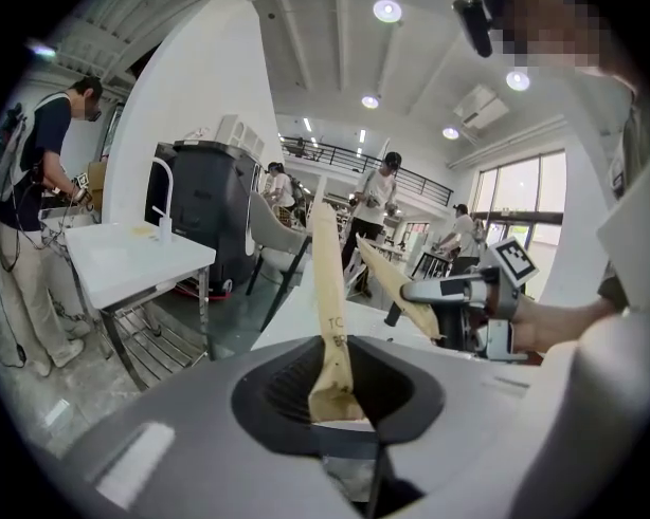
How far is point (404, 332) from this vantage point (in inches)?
18.42

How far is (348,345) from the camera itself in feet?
0.330

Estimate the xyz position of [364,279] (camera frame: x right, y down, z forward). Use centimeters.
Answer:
(50.7, 25.9, 198.4)

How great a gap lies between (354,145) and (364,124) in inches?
37.48

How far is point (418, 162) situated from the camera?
5012 millimetres

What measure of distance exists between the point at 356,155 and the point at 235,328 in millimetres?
6649

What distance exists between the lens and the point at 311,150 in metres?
5.530

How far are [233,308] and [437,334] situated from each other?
116.7 centimetres

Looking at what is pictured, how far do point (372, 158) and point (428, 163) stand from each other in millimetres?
2256

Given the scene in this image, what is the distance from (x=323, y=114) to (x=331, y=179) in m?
2.390

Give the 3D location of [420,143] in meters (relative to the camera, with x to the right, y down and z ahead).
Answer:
(3.482, -4.320, 4.502)

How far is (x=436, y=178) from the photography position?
5105 millimetres

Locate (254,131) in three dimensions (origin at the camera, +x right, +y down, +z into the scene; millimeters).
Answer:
(-1237, -2210, 2196)

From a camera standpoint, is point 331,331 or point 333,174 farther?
point 333,174

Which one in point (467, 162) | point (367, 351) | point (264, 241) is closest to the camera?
point (367, 351)

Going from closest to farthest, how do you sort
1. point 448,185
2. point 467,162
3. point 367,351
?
point 367,351, point 467,162, point 448,185

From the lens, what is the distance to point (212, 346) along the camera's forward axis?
0.708 metres

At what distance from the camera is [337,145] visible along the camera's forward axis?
5.526 meters

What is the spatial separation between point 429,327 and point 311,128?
7100mm

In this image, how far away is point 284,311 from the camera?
1.361 feet

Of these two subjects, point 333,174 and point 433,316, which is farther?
point 333,174

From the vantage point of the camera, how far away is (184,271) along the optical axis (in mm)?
453

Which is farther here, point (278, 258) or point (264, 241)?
point (278, 258)
